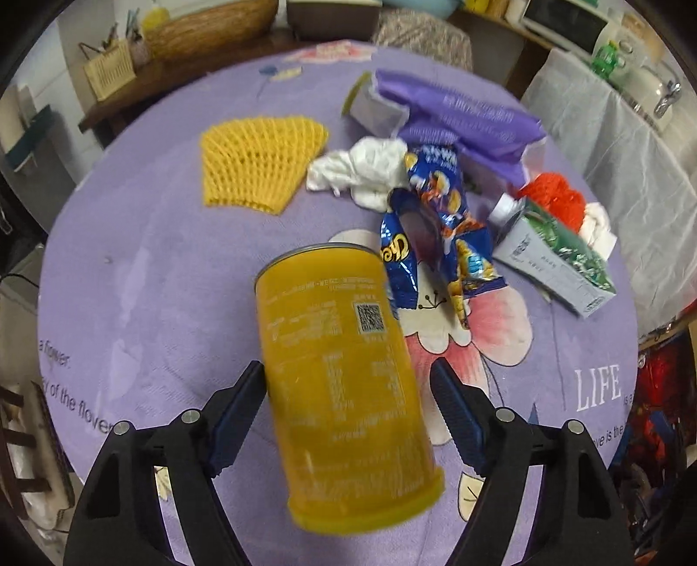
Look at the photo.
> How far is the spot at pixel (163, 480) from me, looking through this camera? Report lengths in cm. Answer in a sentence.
The camera is separated from the spot at pixel (163, 480) by 10.0 cm.
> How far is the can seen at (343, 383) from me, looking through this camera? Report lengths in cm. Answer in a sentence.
The camera is separated from the can seen at (343, 383) by 8.3 cm.
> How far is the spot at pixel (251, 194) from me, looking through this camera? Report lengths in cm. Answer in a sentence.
The camera is separated from the spot at pixel (251, 194) by 17.2 cm.
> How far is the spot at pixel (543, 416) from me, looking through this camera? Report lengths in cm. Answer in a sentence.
The camera is separated from the spot at pixel (543, 416) by 14.0 cm.
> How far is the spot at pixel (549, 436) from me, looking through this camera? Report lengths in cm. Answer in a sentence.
The camera is separated from the spot at pixel (549, 436) by 6.0 cm.
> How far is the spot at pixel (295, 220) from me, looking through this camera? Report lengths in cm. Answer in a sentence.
The camera is separated from the spot at pixel (295, 220) by 17.4 cm.
